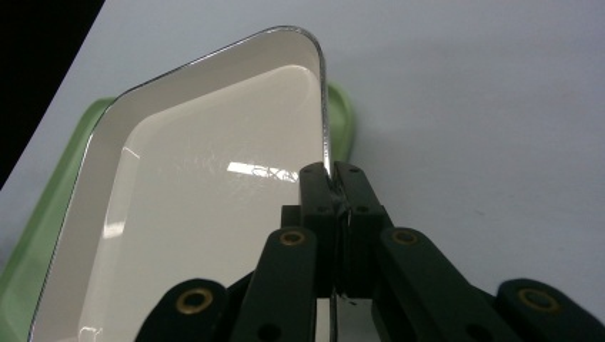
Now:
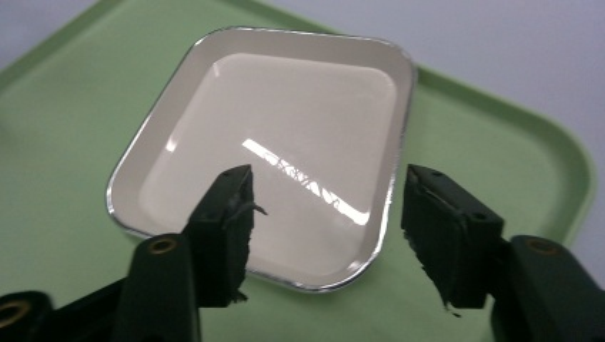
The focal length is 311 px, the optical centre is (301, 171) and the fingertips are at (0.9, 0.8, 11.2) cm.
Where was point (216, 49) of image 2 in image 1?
[118, 128]
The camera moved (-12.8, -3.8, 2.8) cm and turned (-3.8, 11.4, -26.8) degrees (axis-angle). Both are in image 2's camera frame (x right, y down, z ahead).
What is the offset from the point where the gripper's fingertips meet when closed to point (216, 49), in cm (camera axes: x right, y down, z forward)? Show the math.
Same point in image 1: (118, 128)
Lens distortion: small
Corrected for the turn = (118, 128) rotated by (3.8, -11.4, 26.8) degrees = (73, -8)
Disparity in x = 73 - 216 = -143 px
Pixels from centre = 73 - 301 = -228 px
Depth = (focal length * move right - pixels from centre * move ahead) / disparity = (311 * (-12.8) - (-228) * 2.8) / (-143) = (-3980.8 - (-638.4)) / (-143) = -3342.4 / (-143) = 23.4 cm
Right of the camera = (x - centre x) * depth / focal length = (216 - 301) * 23.4 / 311 = -6.4 cm
Down from the camera = (y - centre y) * depth / focal length = (49 - 171) * 23.4 / 311 = -9.2 cm
From the fingertips = (right, down, depth) - fingertips = (-6.4, -9.2, 23.4) - (0.9, 0.8, 11.2) = (-7.3, -10.0, 12.2) cm
Between the fingers? no
